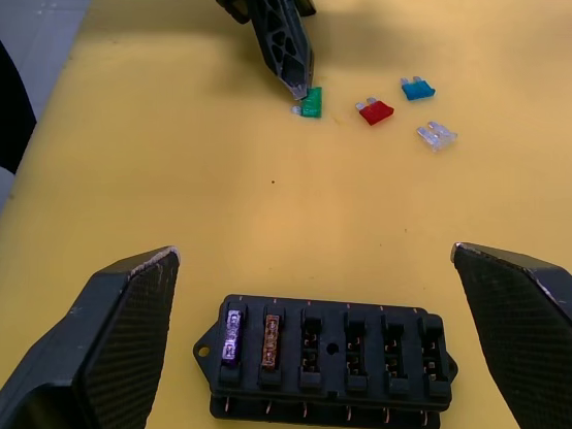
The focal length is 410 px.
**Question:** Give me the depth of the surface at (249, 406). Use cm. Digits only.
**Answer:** 15.5

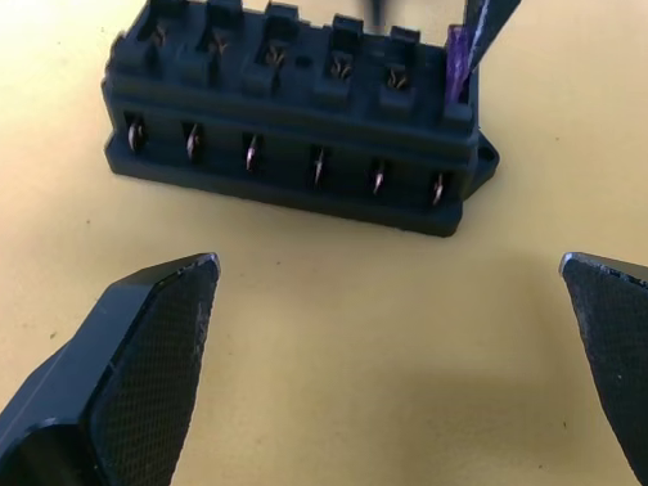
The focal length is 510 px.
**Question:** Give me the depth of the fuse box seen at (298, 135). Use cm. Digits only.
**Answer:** 11.8

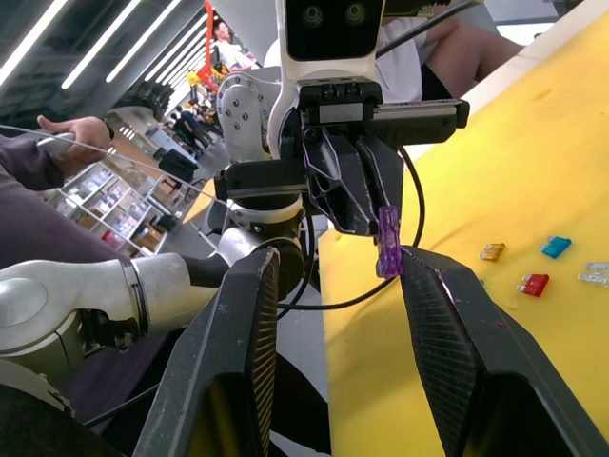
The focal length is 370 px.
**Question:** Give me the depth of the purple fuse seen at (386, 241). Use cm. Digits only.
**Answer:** 9.4

